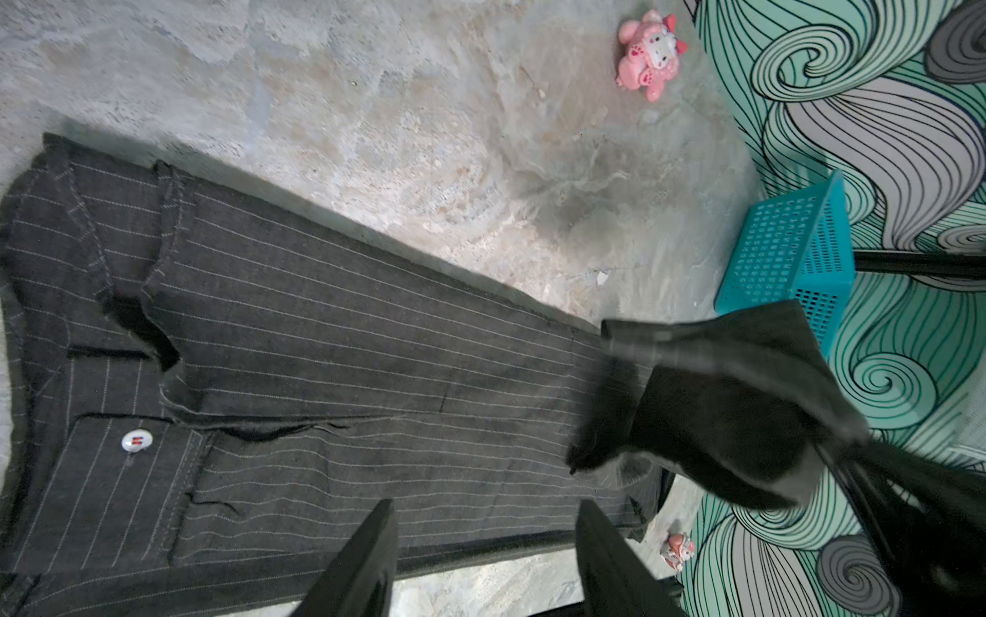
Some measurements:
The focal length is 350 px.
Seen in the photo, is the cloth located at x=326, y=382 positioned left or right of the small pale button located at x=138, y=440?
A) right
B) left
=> A)
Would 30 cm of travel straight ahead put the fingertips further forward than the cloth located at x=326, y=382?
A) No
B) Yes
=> B)
